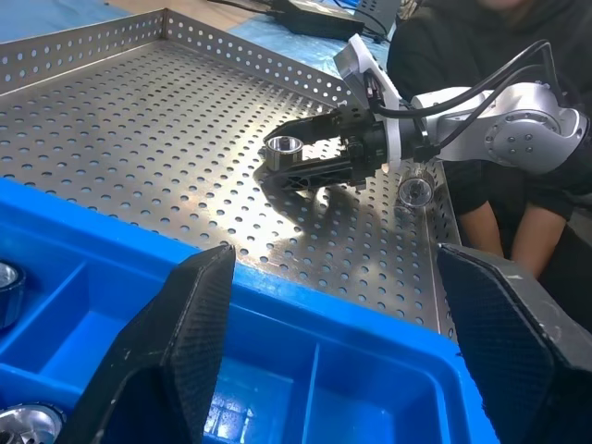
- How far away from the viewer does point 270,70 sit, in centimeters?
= 53.5
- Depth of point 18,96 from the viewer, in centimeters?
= 32.3
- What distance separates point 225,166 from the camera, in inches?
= 13.2
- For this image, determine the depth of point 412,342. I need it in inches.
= 6.2
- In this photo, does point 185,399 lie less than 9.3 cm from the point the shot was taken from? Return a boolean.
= True
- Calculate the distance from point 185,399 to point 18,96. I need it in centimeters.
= 37.4
